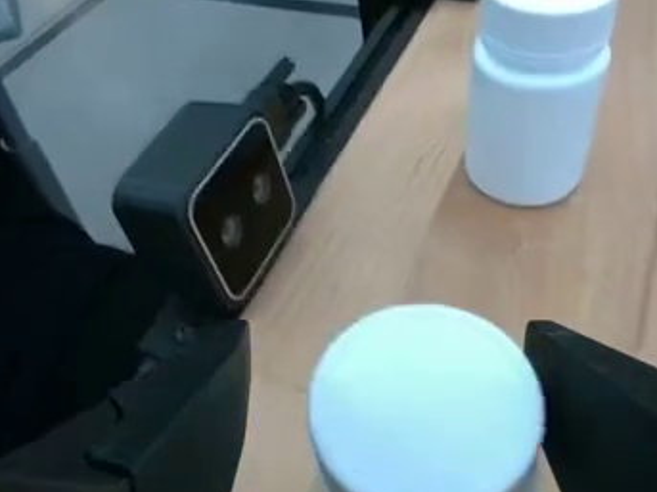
Checking: how far is point (320, 148) from the bottle at (430, 418)?
Options: 0.163 m | 0.082 m
-> 0.163 m
Point (393, 79) — depth?
Options: 0.135 m | 0.036 m | 0.261 m | 0.070 m
-> 0.261 m
How much farther away does point (280, 121) sit than the bottle at (430, 418)?
Options: 0.028 m | 0.117 m | 0.045 m | 0.073 m
-> 0.117 m
Need to know the nearer one: point (405, 385) or point (89, 71).
Options: point (89, 71) | point (405, 385)
-> point (405, 385)
